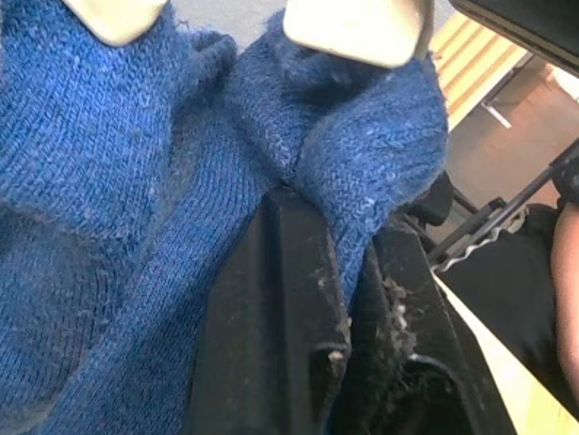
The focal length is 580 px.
Guess how far the spot at pixel x=153, y=110 is from the lens. (Unit: inches) Answer in a sentence.
The depth is 2.9 inches.
What's the depth of the clipped blue sock at pixel x=80, y=266 in this frame, in inches? Tell me briefly.
3.2 inches or so.
Can you tell how far the spot at pixel x=75, y=205 is from the camera, in inches? Tell me briefly.
2.6 inches from the camera.
what depth is the end clip at pixel x=349, y=15 at
(Unit: inches) Tell me briefly.
Around 3.0 inches.
